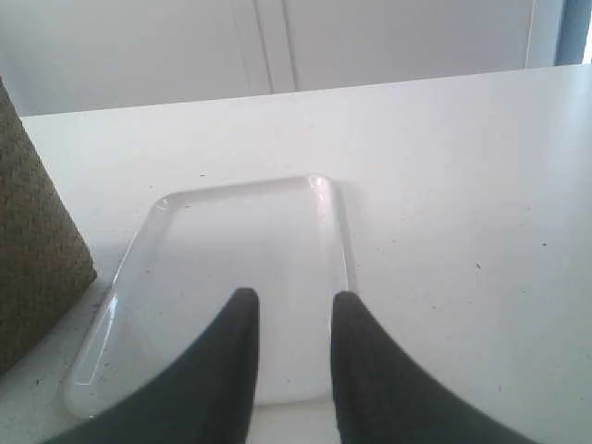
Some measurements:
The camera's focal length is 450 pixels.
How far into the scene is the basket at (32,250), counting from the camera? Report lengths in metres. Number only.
0.332

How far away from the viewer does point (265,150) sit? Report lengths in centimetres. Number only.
58.2

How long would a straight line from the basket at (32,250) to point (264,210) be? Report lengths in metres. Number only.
0.209

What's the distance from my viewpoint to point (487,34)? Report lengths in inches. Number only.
38.1

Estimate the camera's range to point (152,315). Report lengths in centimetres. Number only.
36.5

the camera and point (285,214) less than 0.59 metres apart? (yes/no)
yes

